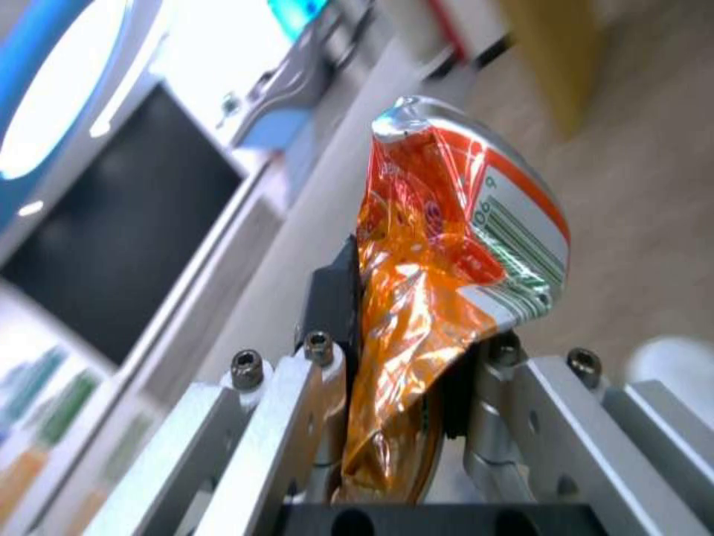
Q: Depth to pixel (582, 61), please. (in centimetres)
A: roughly 88.4 centimetres
